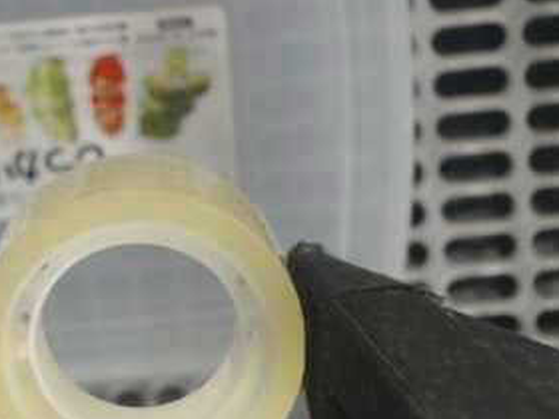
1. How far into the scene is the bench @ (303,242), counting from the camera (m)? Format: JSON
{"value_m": null}
